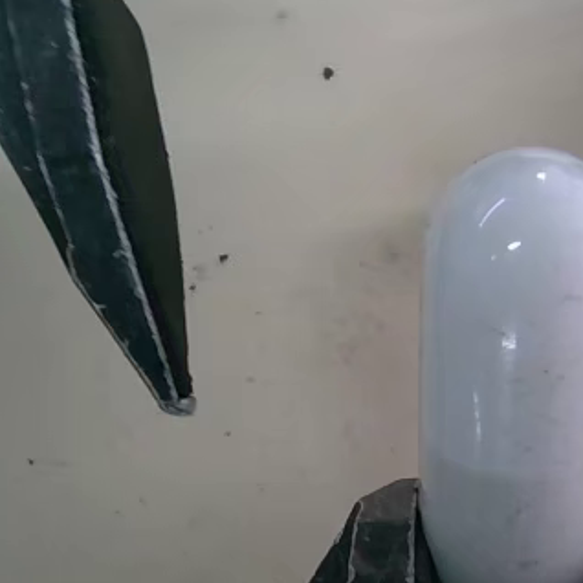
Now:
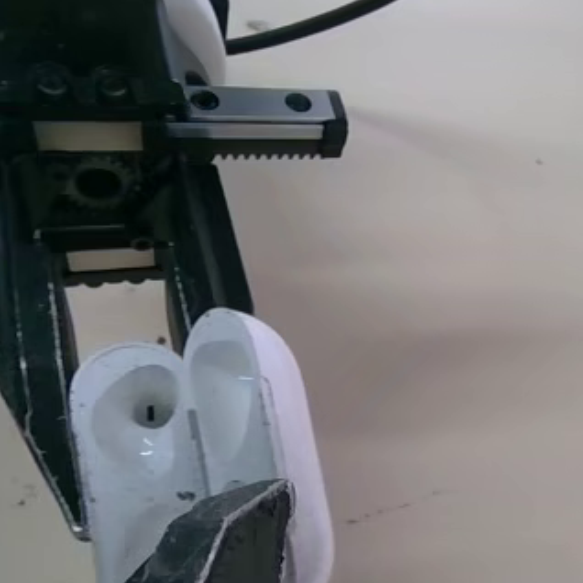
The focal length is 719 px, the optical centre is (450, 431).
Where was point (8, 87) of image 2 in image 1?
out of view
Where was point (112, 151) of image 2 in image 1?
out of view
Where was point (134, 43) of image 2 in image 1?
out of view
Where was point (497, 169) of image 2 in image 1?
out of view
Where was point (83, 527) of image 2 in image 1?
moved
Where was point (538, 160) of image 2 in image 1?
out of view
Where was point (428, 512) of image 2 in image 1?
out of view
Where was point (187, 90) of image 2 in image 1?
out of view
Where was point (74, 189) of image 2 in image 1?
out of view
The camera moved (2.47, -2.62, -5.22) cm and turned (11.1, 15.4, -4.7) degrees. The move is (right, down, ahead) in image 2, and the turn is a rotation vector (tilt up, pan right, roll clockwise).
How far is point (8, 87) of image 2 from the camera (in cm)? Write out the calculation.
Same point in image 1: out of view, so can't triangulate
Depth ≈ 12.8 cm
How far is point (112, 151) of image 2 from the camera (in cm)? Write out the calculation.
Same point in image 1: out of view, so can't triangulate
Depth ≈ 14.1 cm
